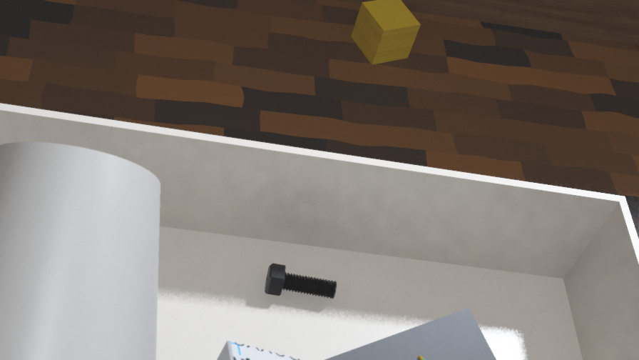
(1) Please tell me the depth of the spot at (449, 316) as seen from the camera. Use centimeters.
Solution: 43.6 centimetres
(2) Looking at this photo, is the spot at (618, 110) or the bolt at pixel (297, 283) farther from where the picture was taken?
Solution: The spot at (618, 110)
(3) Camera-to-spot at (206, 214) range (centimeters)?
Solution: 48.9 centimetres
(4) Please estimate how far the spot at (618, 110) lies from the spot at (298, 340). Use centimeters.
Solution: 33.6 centimetres
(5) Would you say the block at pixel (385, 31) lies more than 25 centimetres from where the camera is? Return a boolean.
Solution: True
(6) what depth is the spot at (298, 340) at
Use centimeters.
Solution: 46.7 centimetres
